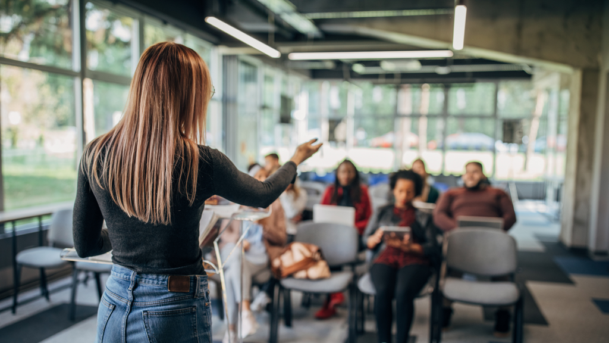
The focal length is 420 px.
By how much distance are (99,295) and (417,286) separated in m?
2.80

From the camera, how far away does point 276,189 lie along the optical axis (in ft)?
4.22

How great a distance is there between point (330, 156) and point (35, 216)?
35.2 feet

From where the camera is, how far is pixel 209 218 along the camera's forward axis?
1495mm

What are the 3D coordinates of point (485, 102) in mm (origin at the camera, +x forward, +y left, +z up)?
(12688, -5501, 2086)

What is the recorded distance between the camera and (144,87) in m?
1.09

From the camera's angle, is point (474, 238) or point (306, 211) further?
point (306, 211)

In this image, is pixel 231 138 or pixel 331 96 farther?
pixel 331 96

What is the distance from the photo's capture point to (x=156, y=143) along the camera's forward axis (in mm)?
1075

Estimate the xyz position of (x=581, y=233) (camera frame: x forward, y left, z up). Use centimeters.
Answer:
(644, -427, -96)

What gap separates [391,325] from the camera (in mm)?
2930

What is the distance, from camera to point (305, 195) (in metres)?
4.96

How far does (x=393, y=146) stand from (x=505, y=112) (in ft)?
11.3

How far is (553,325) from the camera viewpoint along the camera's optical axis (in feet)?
12.1

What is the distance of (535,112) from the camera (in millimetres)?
12453

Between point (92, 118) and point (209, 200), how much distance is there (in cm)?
462

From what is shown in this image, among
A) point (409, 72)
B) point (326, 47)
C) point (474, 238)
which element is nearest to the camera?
point (474, 238)

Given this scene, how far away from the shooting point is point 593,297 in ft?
14.7

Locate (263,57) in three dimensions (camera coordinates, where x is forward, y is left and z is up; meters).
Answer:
(9.99, 0.99, 2.72)

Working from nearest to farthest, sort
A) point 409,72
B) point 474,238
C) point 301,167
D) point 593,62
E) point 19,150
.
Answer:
point 474,238 < point 19,150 < point 593,62 < point 301,167 < point 409,72

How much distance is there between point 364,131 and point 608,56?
809 centimetres

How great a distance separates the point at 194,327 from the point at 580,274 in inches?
225
